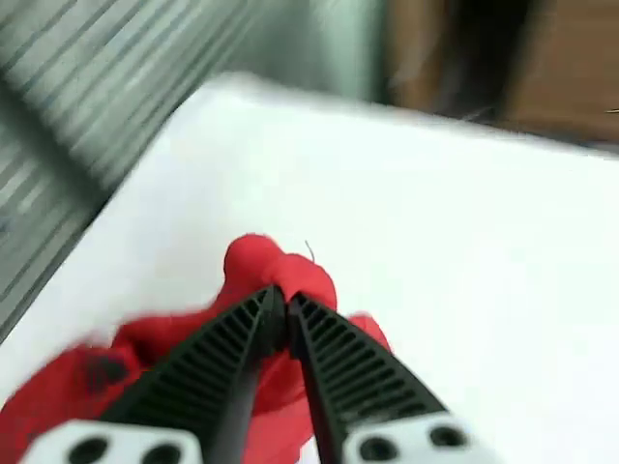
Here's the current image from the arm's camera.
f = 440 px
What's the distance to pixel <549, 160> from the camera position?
42.5 cm
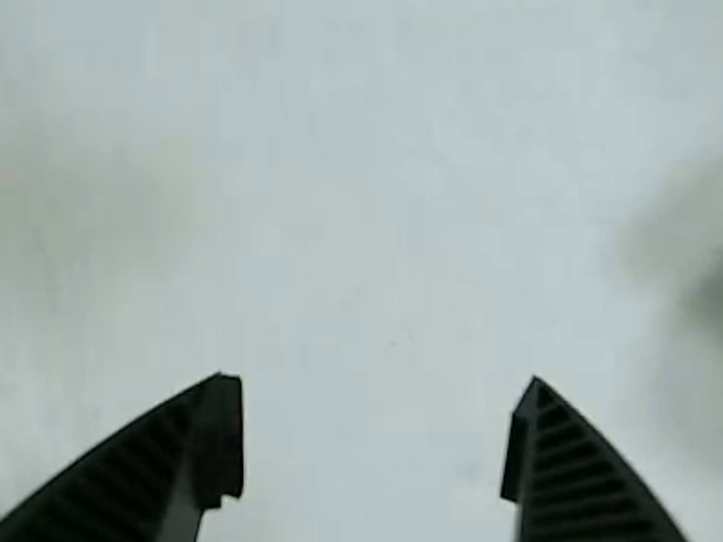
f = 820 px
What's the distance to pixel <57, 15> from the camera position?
20.3 cm
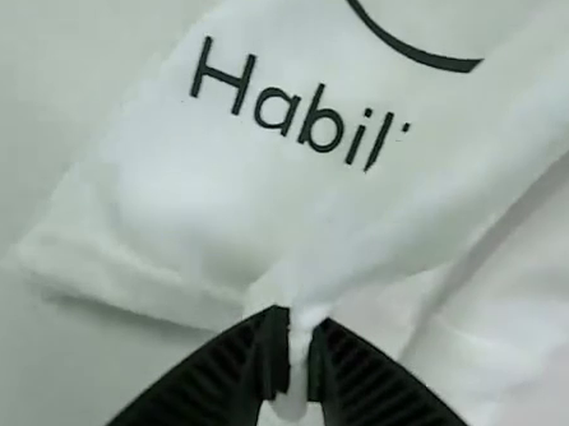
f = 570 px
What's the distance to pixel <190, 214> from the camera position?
17.4 cm
